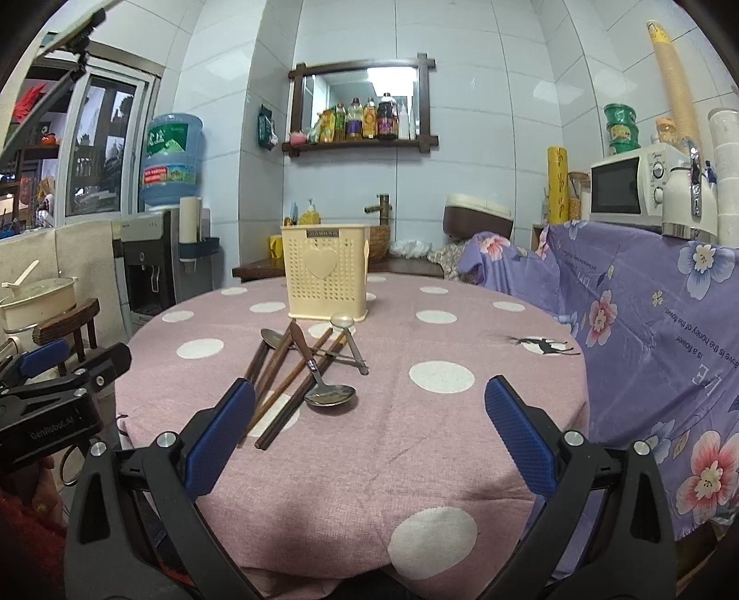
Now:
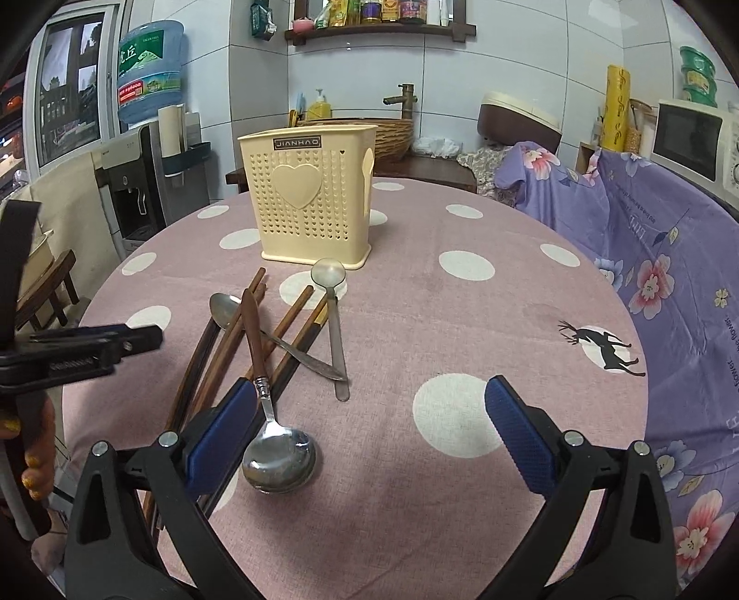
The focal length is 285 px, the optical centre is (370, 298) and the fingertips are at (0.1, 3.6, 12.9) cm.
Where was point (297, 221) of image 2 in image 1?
[319, 288]
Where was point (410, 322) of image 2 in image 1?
[401, 342]
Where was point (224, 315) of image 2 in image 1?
[275, 339]
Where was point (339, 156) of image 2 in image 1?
[350, 243]
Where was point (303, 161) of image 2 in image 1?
[326, 246]
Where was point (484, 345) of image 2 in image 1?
[452, 348]
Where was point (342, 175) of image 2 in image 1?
[351, 255]
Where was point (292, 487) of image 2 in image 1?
[341, 405]
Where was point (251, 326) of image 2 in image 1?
[299, 338]
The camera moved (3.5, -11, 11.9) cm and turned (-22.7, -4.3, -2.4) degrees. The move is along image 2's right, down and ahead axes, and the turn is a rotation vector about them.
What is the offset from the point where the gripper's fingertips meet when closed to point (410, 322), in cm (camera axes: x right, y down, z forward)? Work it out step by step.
Match in image 1: (401, 342)
Lens distortion: small
Corrected for the turn = (401, 342) rotated by (22.7, 4.3, 2.4) degrees = (424, 229)
Parallax in y = 229 − 322 = -93 px
Pixels from centre = 229 − 298 = -69 px
Depth = (focal length × move down − pixels from centre × move ahead) ÷ parallax = (285 × (-11) − (-69) × 11.9) ÷ (-93) = (-3135 − (-821.1)) ÷ (-93) = -2313.9 ÷ (-93) = 24.9 cm
Right of the camera = (x − centre x) × depth ÷ focal length = (410 − 370) × 24.9 ÷ 285 = 3.5 cm
Down from the camera = (y − centre y) × depth ÷ focal length = (322 − 298) × 24.9 ÷ 285 = 2.1 cm
Offset = (right, down, depth) − fingertips = (3.5, 2.1, 24.9) − (0.1, 3.6, 12.9) = (3.4, -1.5, 12.0) cm
Would closing now pinch that exact spot? no
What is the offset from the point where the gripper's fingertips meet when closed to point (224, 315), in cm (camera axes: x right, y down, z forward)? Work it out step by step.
Match in image 1: (275, 339)
Lens distortion: small
Corrected for the turn = (275, 339) rotated by (22.7, 4.3, 2.4) degrees = (297, 221)
Parallax in y = 221 − 315 = -94 px
Pixels from centre = 221 − 298 = -77 px
Depth = (focal length × move down − pixels from centre × move ahead) ÷ parallax = (285 × (-11) − (-77) × 11.9) ÷ (-94) = (-3135 − (-916.3)) ÷ (-94) = -2218.7 ÷ (-94) = 23.6 cm
Right of the camera ≈ -13.4 cm
Down from the camera ≈ 1.6 cm
Offset = (right, down, depth) − fingertips = (-13.4, 1.6, 23.6) − (0.1, 3.6, 12.9) = (-13.5, -2.0, 10.7) cm
Would closing now pinch that exact spot? no
